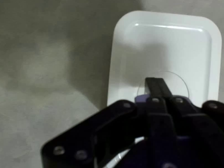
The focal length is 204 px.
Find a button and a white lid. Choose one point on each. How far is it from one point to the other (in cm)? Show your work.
Button: pixel (178, 87), depth ≈ 19.6 cm
White lid: pixel (186, 48), depth ≈ 19.5 cm
Gap across the image ≈ 3.8 cm
Depth gap = 19.6 - 19.5 = 0.1 cm
Distance = sqrt(gap across the image^2 + depth gap^2) = sqrt(3.8^2 + 0.1^2) = 3.8 cm
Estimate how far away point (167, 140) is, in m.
0.085
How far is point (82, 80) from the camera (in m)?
0.347
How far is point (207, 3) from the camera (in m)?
0.363
